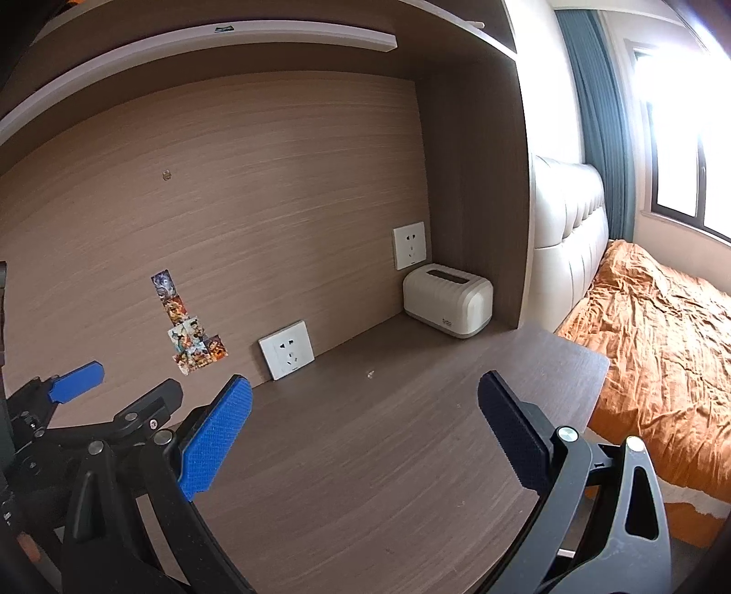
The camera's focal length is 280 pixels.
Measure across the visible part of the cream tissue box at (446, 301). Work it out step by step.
Physical span ~ 12.4 cm
Opposite edges: (437, 329), (457, 269)
Span in pixels = sqrt((457 - 437)**2 + (329 - 269)**2) = 63 px
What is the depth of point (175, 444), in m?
0.061
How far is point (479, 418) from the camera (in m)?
0.338
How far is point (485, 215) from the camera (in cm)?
47.0
